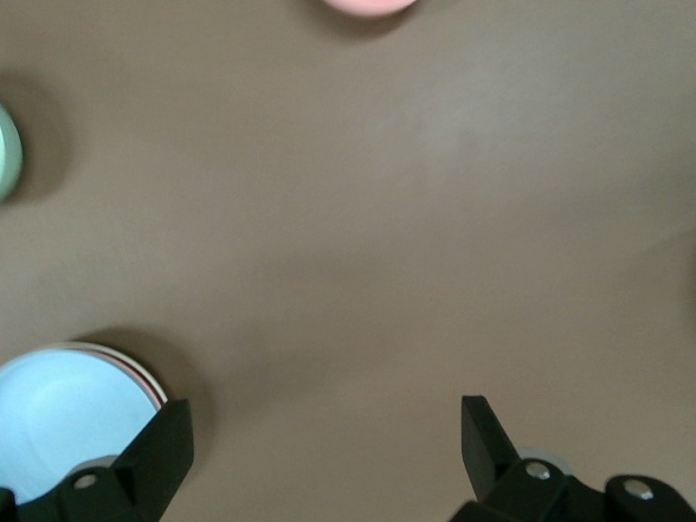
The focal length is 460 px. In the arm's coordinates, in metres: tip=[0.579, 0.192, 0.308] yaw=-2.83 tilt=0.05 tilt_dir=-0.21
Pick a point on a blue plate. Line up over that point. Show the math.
Blue plate: pixel (56, 410)
Going straight down, the gripper lands at: (358, 269)
Offset right in the picture ≈ -0.303 m
Offset up in the picture ≈ -0.134 m
Picture right, in the arm's axes = (cos(yaw), sin(yaw)) = (cos(-2.83), sin(-2.83)) = (-0.952, -0.307)
Picture up, in the arm's axes = (-sin(yaw), cos(yaw)) = (0.307, -0.952)
Move = offset right × picture right + offset up × picture up = -0.303 × (-0.952, -0.307) + (-0.134) × (0.307, -0.952) = (0.247, 0.221) m
New position = tip + move = (0.579, 0.192) + (0.247, 0.221) = (0.826, 0.413) m
Length of the move = √(0.247² + 0.221²) = 0.331 m
Lined up before moving (within 0.02 m)? 0.331 ≥ 0.02, so no
